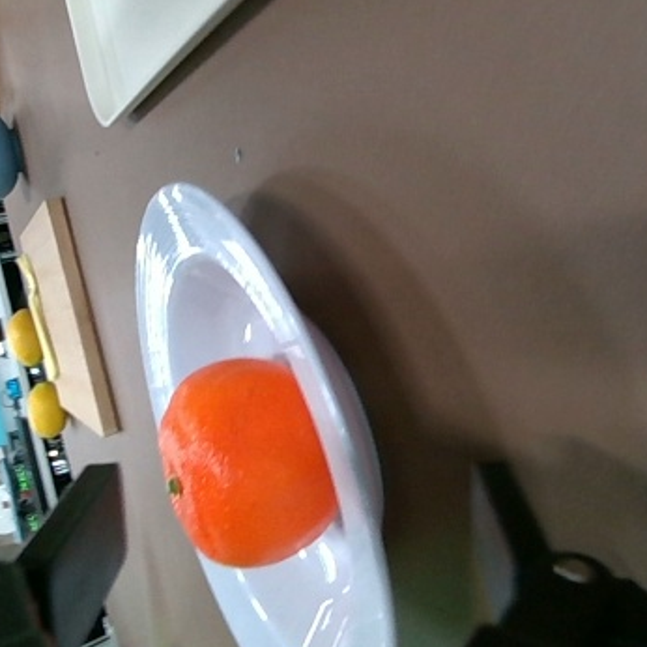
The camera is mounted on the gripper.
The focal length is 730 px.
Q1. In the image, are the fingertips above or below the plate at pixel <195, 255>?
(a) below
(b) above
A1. a

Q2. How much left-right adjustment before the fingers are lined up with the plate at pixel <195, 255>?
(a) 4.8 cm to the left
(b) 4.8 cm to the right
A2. a

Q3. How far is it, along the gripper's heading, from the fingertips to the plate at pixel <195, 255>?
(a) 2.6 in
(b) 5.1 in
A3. b

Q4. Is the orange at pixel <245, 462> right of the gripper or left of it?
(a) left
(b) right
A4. a

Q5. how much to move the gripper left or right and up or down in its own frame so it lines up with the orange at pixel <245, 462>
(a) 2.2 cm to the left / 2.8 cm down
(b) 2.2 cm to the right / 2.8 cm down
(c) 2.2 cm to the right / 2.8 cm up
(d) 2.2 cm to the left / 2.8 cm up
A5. a

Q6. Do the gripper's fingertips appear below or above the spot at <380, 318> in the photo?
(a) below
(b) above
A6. a

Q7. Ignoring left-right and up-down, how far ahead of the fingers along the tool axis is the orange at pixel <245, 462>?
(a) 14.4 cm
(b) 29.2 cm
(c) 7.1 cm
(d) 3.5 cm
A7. c

